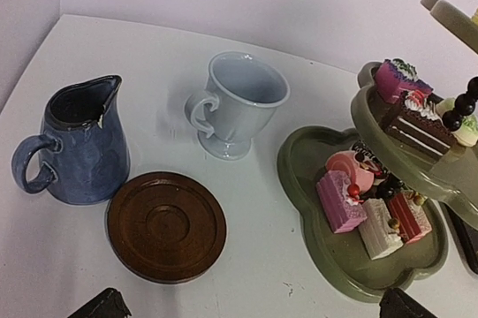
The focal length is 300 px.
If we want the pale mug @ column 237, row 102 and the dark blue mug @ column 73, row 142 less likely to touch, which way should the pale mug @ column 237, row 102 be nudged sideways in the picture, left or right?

right

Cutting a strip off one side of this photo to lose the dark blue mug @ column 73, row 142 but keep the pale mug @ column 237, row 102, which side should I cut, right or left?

left

